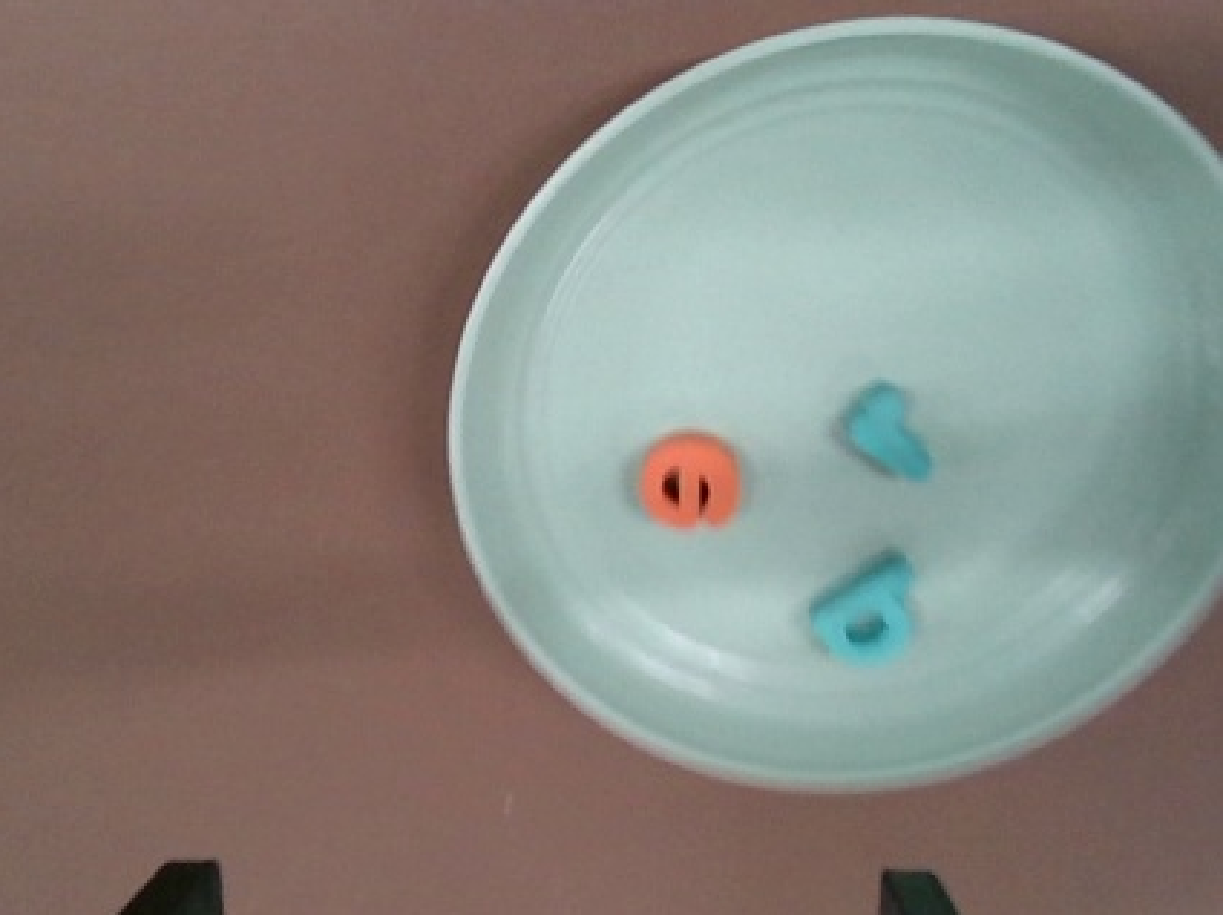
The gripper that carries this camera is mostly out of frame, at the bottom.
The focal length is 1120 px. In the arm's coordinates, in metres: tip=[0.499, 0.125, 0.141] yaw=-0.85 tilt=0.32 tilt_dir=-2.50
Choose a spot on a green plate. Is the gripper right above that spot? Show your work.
Green plate: at (1143, 171)
Where the gripper would land: (599, 487)
Offset right in the picture ≈ 0.122 m
Offset up in the picture ≈ 0.083 m
Picture right, in the arm's axes = (cos(yaw), sin(yaw)) = (cos(-0.85), sin(-0.85)) = (0.660, -0.751)
Picture up, in the arm's axes = (-sin(yaw), cos(yaw)) = (0.751, 0.660)
Move = offset right · picture right + offset up · picture up = 0.122 · (0.660, -0.751) + 0.083 · (0.751, 0.660) = (0.143, -0.037) m
New position = tip + move = (0.499, 0.125) + (0.143, -0.037) = (0.642, 0.088) m
Length of the move = √(0.143² + (-0.037)²) = 0.148 m
Lined up (within 0.02 m)? 0.148 ≥ 0.02, so no
